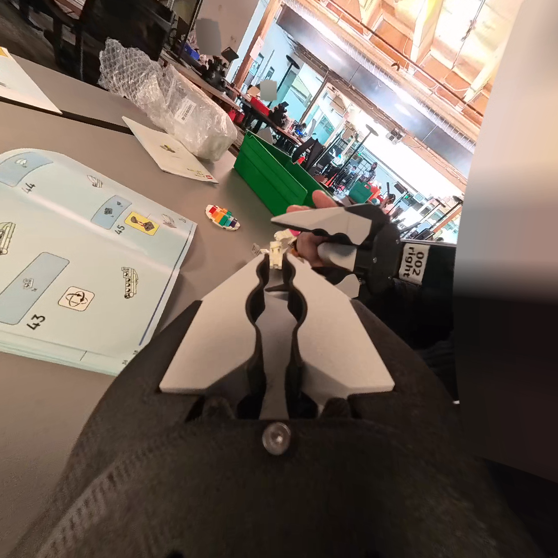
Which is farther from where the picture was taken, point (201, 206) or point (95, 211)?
point (201, 206)

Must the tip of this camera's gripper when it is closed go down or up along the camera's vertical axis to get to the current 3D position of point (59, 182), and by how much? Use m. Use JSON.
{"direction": "up", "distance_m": 0.079}

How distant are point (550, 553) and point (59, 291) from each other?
369 mm

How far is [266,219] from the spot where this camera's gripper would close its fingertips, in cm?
41.5

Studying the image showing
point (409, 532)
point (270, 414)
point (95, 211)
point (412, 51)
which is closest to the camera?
point (409, 532)

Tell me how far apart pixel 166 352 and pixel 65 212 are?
23.8cm

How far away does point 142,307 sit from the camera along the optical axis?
0.19 m

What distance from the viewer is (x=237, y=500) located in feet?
0.14

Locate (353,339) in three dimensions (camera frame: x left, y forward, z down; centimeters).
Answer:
(-2.5, 7.9, 2.0)

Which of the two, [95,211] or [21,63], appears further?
[21,63]

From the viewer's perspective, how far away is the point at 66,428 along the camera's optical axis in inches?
5.21

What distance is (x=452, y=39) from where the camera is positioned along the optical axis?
3.99 meters

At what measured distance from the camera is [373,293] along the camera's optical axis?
0.796 feet

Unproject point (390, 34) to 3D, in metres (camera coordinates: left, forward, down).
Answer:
(-2.235, 4.695, -4.904)

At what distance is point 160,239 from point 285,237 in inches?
5.58

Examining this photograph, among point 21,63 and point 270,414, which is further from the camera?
point 21,63

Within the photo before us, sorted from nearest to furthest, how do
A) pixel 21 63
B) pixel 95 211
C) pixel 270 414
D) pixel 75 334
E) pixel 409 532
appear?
pixel 409 532, pixel 75 334, pixel 270 414, pixel 95 211, pixel 21 63

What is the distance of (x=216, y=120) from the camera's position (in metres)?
0.50

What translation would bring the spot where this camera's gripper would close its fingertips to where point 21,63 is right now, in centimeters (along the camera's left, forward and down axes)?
(41.1, 22.1, -32.8)

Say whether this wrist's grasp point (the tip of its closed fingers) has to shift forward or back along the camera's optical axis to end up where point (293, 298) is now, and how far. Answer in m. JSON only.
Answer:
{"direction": "back", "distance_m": 0.047}

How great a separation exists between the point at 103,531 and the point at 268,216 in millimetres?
569

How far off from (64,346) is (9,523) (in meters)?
0.09

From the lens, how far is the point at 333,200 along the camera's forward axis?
0.28 m

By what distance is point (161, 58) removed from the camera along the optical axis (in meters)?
2.09

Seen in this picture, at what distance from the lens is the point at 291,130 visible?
4.61 metres

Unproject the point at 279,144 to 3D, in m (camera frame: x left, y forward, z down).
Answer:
(-0.009, 4.999, -2.877)

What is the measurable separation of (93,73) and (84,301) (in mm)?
2201
